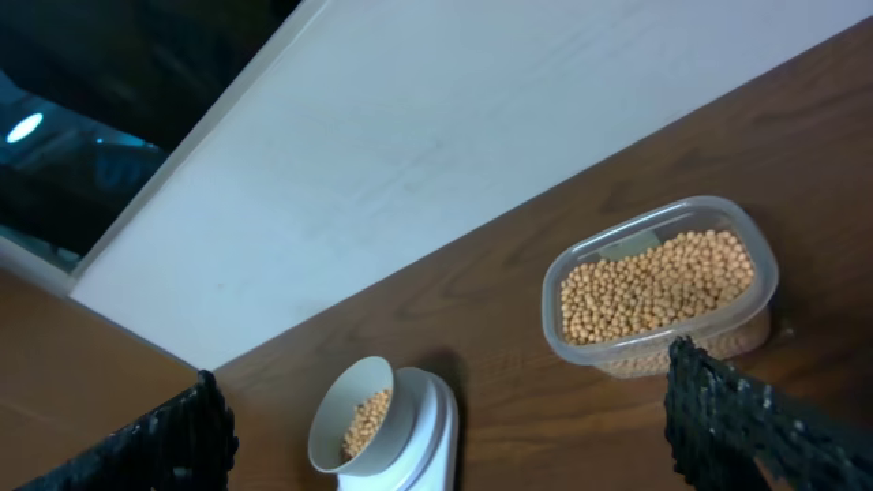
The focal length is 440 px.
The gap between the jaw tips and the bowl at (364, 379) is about 423 mm.
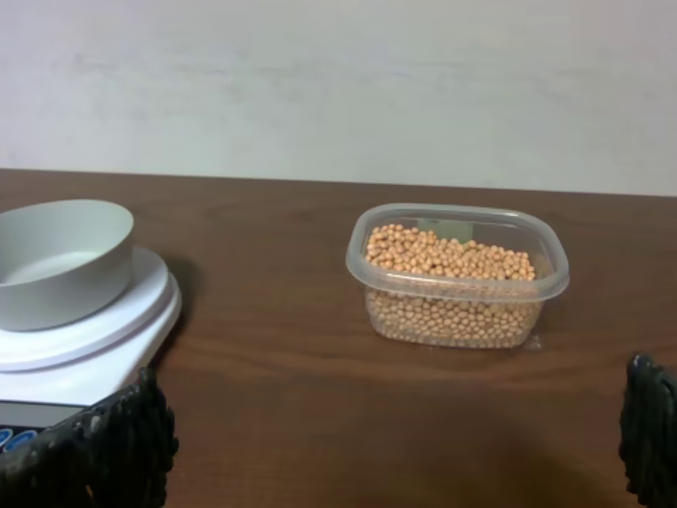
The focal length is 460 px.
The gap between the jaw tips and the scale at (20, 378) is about 306 mm.
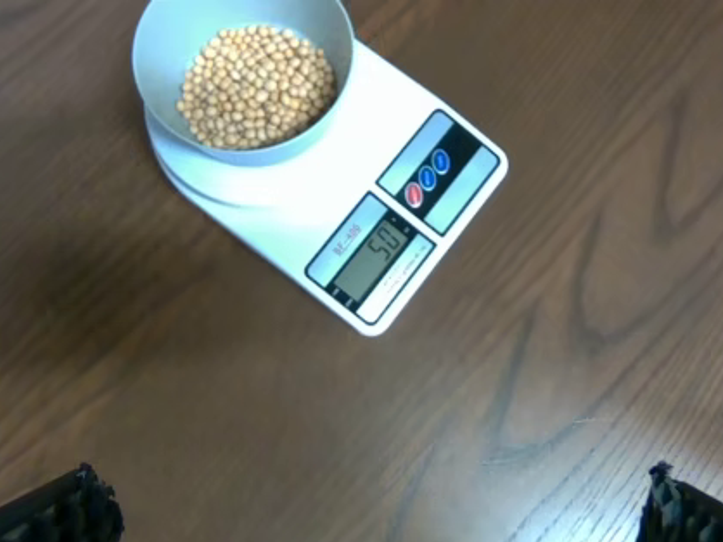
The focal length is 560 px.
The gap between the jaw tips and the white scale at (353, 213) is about 276 mm.
